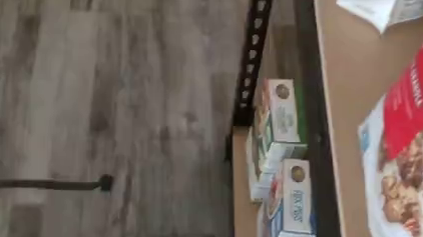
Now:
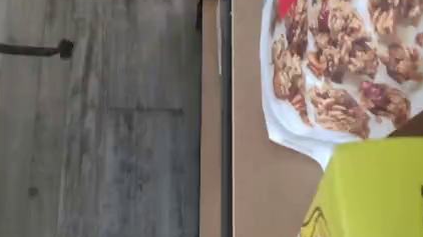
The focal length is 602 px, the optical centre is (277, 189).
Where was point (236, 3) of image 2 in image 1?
[335, 147]
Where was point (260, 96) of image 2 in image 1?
[366, 221]
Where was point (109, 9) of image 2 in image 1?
[146, 146]
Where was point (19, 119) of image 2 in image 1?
out of view
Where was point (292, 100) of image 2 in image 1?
[404, 223]
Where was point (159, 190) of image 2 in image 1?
out of view
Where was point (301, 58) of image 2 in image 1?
[416, 189]
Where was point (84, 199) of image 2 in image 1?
out of view
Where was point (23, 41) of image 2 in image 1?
[66, 177]
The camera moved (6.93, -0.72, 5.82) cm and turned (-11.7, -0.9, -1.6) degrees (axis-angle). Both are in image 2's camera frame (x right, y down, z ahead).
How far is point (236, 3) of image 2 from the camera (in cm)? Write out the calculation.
In image 1: (335, 147)
Lens distortion: small
Corrected for the turn = (335, 147) rotated by (11.7, 0.9, 1.6) degrees = (350, 22)
Parallax in x = 350 - 236 = 114 px
Pixels from centre = 350 - 277 = 73 px
Depth = (focal length · move right - pixels from centre · move ahead) / parallax = (602 · 6.93 - 73 · 5.82) / 114 = (4171.86 - 424.86) / 114 = 3747 / 114 = 32.9 cm
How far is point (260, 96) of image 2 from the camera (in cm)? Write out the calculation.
In image 1: (366, 221)
Lens distortion: small
Corrected for the turn = (366, 221) rotated by (11.7, 0.9, 1.6) degrees = (377, 100)
Parallax in x = 377 - 260 = 117 px
Pixels from centre = 377 - 277 = 100 px
Depth = (focal length · move right - pixels from centre · move ahead) / parallax = (602 · 6.93 - 100 · 5.82) / 117 = (4171.86 - 582) / 117 = 3589.86 / 117 = 30.7 cm
